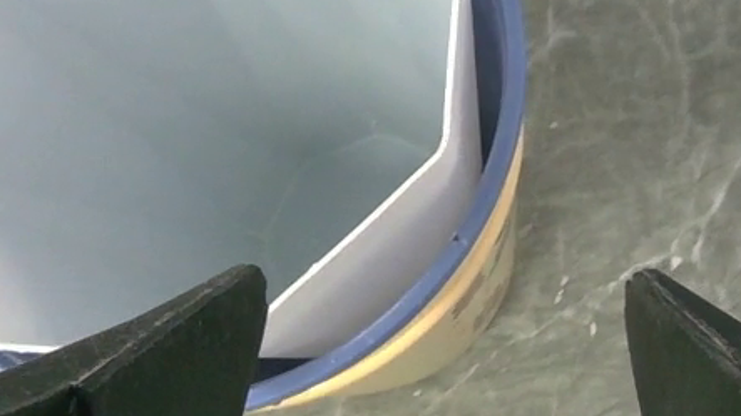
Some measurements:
> Is 600 mm more than the distance from the fingertips to the bucket located at column 169, row 99?
Yes.
